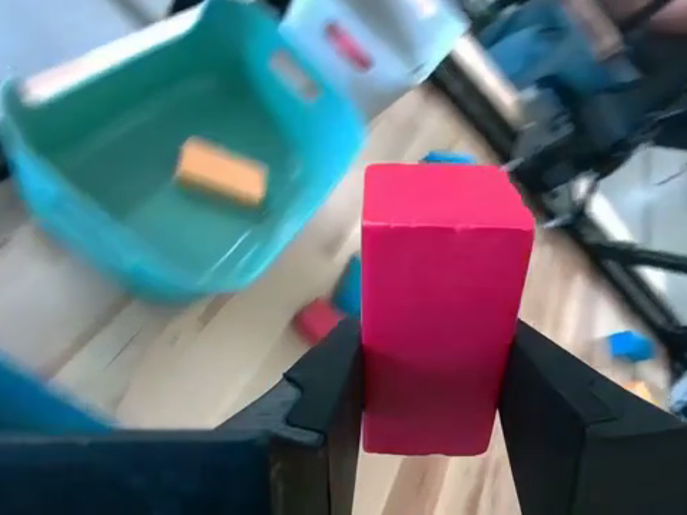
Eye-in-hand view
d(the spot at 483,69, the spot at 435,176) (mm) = 676
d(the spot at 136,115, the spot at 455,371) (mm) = 317
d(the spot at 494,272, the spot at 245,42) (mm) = 335
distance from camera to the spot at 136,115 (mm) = 334
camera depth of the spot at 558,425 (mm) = 67
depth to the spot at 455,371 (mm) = 90
